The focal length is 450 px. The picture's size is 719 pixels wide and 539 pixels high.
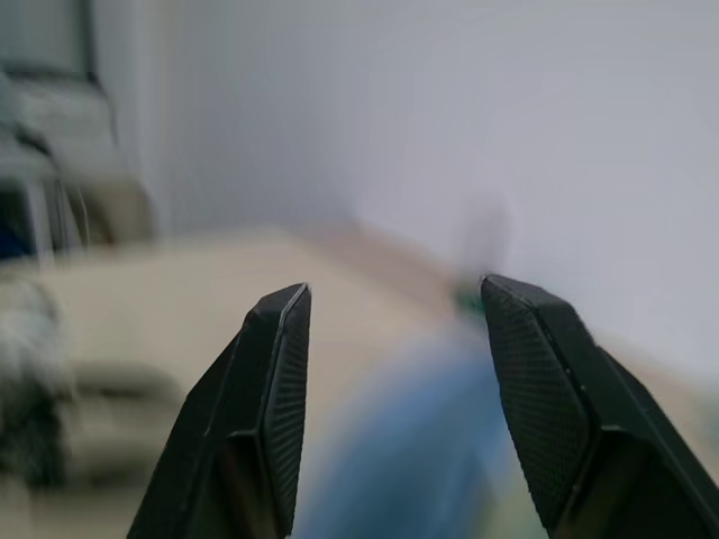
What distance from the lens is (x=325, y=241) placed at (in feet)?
2.72

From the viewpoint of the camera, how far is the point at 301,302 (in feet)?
0.28

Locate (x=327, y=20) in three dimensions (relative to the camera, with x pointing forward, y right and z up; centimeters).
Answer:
(88.2, -5.4, 49.7)

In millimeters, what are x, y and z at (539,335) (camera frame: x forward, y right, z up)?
(70, 29, -11)

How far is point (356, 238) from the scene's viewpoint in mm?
856

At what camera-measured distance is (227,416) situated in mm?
60

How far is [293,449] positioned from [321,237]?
77.8cm

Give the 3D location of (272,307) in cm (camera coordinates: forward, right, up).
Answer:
(7.8, -1.4, -0.7)

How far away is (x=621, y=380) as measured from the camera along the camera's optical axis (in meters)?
0.06

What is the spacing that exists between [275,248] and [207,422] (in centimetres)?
74.1

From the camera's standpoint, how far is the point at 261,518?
0.06m

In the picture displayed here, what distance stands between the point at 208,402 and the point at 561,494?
53 mm

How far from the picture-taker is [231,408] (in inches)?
2.42

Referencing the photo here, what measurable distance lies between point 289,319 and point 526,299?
0.134 feet

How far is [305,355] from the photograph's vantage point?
85 millimetres

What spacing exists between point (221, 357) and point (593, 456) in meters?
0.06

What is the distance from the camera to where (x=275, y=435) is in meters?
0.06

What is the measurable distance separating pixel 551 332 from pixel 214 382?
0.05m
